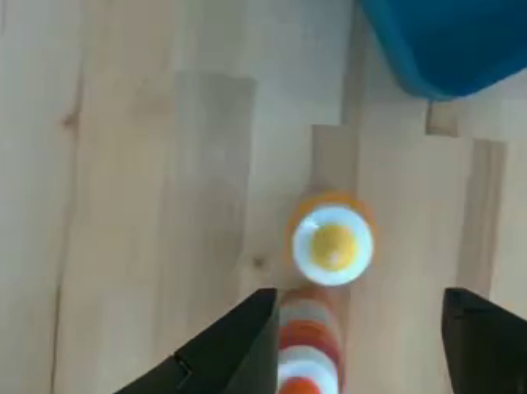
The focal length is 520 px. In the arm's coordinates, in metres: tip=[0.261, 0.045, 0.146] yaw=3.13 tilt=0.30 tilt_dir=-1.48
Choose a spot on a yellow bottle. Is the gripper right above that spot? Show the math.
Yellow bottle: at (333, 243)
Where the gripper would land: (360, 276)
Error right in the image: about -0.009 m
Error up in the image: about 0.011 m
Image right, in the arm's axes = (cos(yaw), sin(yaw)) = (cos(3.13), sin(3.13)) = (-1.000, 0.012)
Image up, in the arm's axes = (-sin(yaw), cos(yaw)) = (-0.012, -1.000)
Move = error right * image right + error up * image up = -0.009 * (-1.000, 0.012) + 0.011 * (-0.012, -1.000) = (0.009, -0.011) m
New position = tip + move = (0.261, 0.045) + (0.009, -0.011) = (0.270, 0.034) m
Distance to move = sqrt(0.009^2 + (-0.011)^2) = 0.014 m
Lined up (within 0.02 m)? 0.014 < 0.02, so yes
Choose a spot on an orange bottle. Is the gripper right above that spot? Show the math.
Orange bottle: at (306, 361)
Where the gripper would land: (360, 276)
Error right in the image: about -0.018 m
Error up in the image: about -0.030 m
Image right, in the arm's axes = (cos(yaw), sin(yaw)) = (cos(3.13), sin(3.13)) = (-1.000, 0.012)
Image up, in the arm's axes = (-sin(yaw), cos(yaw)) = (-0.012, -1.000)
Move = error right * image right + error up * image up = -0.018 * (-1.000, 0.012) + (-0.030) * (-0.012, -1.000) = (0.018, 0.030) m
New position = tip + move = (0.261, 0.045) + (0.018, 0.030) = (0.279, 0.075) m
Distance to move = sqrt(0.018^2 + 0.030^2) = 0.035 m
Lined up (within 0.02 m)? 0.035 >= 0.02, so no
